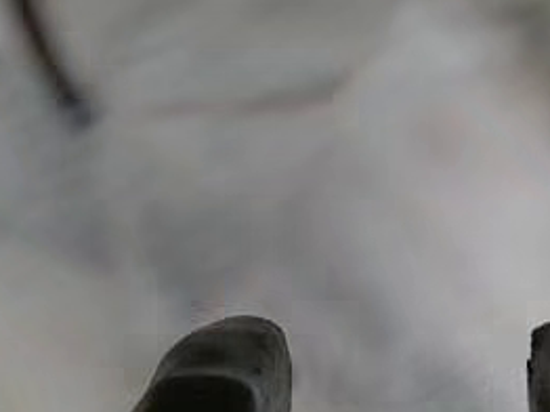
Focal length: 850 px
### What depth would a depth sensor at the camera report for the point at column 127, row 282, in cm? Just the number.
66.8

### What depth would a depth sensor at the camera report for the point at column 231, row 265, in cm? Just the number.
65.6

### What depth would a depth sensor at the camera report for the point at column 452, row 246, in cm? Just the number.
63.0

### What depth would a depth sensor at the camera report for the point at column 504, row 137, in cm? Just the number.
63.3

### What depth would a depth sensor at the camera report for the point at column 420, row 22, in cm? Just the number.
66.0

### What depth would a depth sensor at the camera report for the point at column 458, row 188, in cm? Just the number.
63.5

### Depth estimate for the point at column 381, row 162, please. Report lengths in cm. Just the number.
64.8

